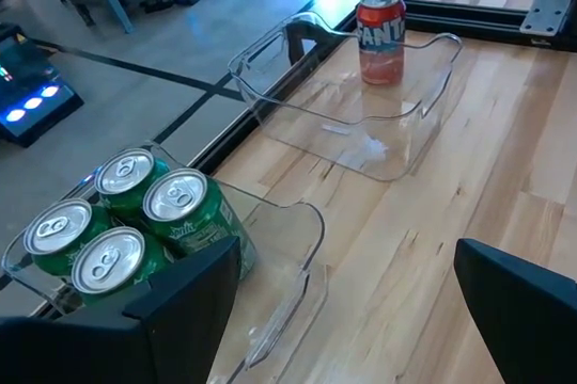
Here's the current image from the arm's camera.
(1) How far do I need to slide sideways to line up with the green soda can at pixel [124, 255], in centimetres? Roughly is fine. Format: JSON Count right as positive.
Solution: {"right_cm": -15}
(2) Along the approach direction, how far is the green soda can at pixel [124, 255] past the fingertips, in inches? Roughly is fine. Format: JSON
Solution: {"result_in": 5}
